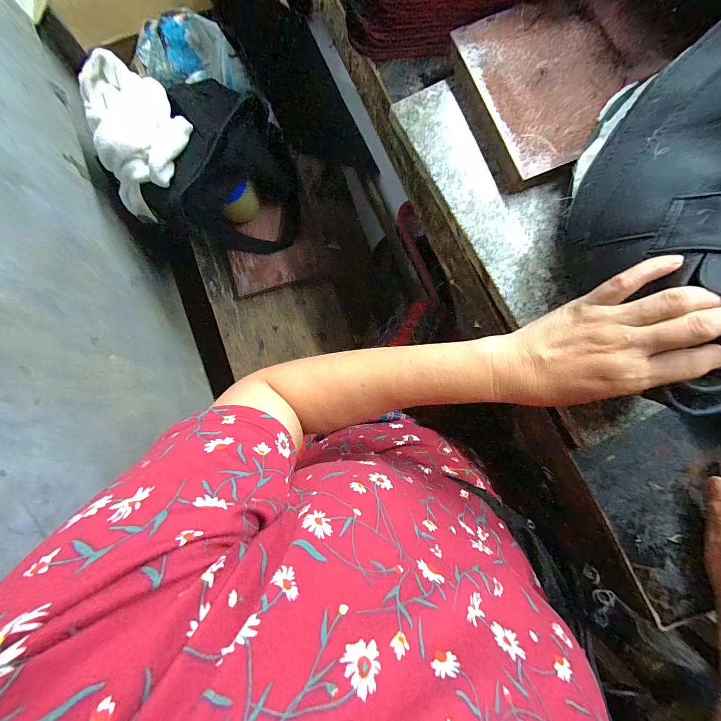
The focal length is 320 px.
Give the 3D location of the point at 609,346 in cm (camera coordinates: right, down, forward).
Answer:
(17.0, -1.0, 21.8)

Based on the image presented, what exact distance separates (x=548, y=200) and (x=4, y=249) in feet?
1.990

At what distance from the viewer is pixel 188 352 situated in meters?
0.690

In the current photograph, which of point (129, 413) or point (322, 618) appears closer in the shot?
point (322, 618)

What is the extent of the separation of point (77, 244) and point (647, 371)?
712mm

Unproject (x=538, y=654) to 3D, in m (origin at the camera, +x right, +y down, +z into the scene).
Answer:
(0.113, 0.187, 0.203)

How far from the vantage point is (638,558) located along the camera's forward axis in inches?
11.98

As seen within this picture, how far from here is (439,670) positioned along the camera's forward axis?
155mm

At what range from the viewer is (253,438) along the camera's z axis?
0.221 meters

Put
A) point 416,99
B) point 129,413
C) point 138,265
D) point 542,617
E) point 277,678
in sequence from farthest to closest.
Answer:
point 138,265 → point 129,413 → point 416,99 → point 542,617 → point 277,678

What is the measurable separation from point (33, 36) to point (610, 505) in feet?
3.657

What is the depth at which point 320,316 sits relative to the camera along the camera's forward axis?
0.609m

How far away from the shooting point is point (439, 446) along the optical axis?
0.413 metres

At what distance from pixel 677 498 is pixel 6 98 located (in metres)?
0.961

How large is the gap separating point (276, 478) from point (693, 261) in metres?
0.312

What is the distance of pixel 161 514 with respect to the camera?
0.152 meters

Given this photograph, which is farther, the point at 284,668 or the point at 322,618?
the point at 322,618

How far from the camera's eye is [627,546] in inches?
12.06

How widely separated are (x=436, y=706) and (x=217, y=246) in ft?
2.168

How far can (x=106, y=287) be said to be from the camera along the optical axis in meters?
0.514

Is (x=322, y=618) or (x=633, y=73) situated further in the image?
(x=633, y=73)

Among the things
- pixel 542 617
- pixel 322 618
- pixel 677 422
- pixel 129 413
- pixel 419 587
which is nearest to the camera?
pixel 322 618

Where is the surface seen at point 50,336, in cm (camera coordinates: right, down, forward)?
(-37.1, -2.9, 38.2)
